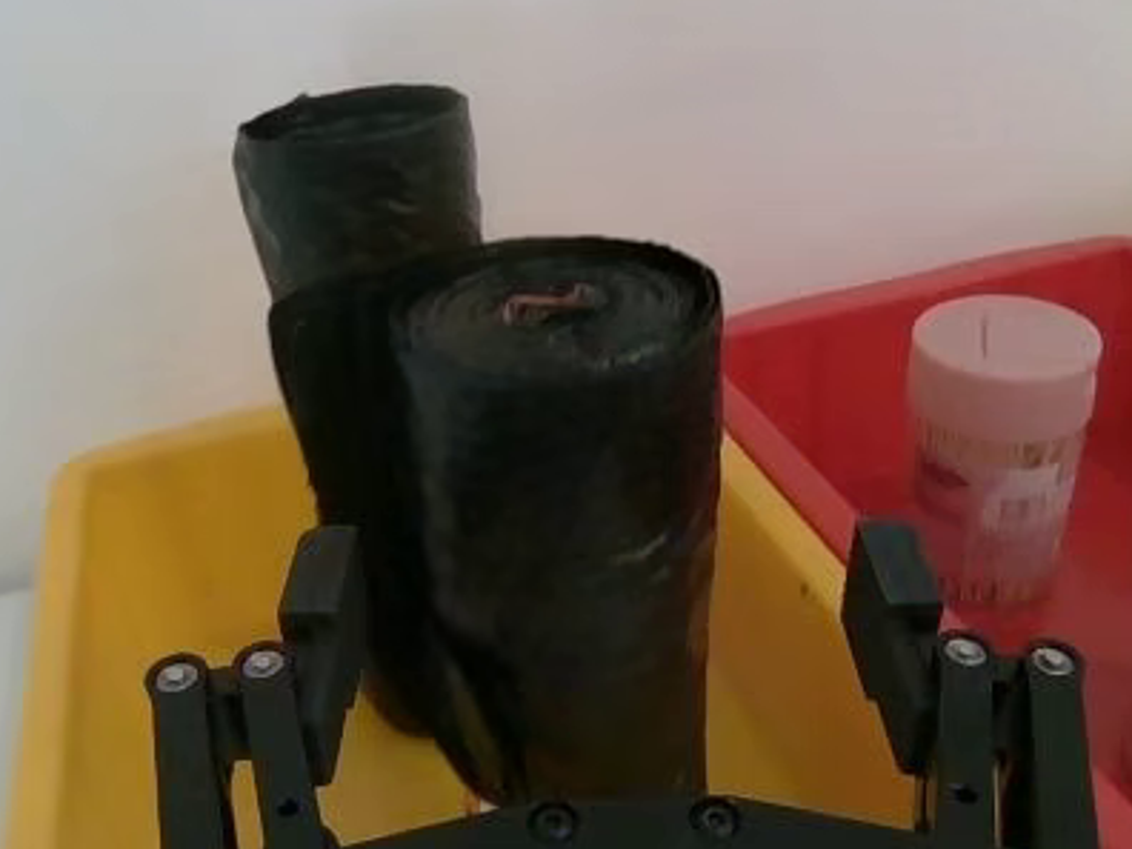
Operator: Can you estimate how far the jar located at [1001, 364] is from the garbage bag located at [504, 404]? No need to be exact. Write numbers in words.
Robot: Twenty-one centimetres.
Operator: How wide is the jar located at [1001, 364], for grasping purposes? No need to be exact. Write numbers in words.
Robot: Four centimetres.
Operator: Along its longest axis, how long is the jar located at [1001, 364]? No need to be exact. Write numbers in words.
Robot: Nine centimetres.
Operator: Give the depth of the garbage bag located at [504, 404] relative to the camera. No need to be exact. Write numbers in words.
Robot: Fourteen centimetres.
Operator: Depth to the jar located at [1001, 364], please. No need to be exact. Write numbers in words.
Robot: Thirty centimetres.
